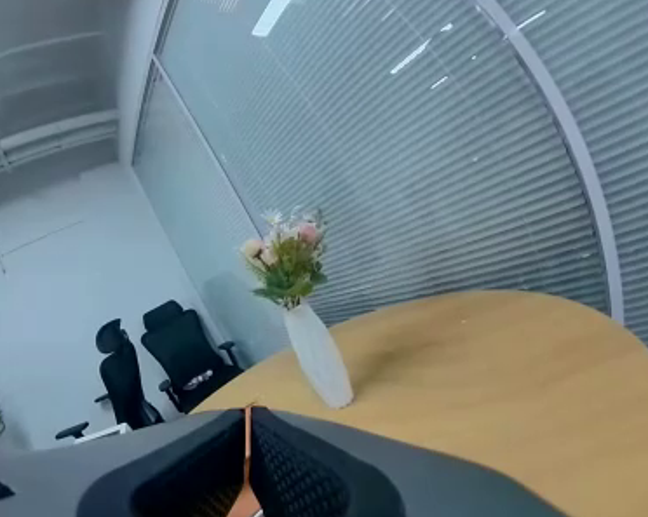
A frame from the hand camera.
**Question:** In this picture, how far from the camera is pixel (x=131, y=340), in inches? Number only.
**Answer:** 64.9

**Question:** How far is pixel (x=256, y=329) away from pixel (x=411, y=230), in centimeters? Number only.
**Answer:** 115.6

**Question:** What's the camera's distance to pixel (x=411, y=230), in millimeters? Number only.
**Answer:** 795

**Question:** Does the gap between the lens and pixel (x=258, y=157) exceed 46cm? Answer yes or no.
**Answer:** yes

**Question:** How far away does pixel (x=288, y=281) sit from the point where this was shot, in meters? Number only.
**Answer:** 0.423

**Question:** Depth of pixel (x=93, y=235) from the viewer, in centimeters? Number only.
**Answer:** 164.7

